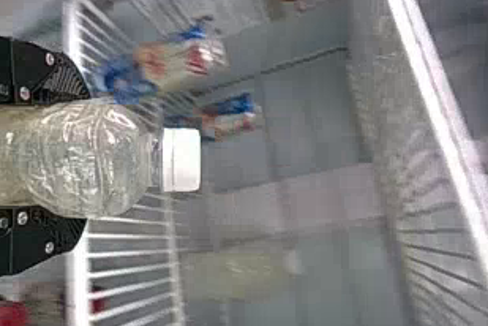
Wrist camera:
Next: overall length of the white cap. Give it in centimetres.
2.9 centimetres
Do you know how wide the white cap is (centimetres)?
1.7 centimetres
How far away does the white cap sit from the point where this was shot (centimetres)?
16.0 centimetres
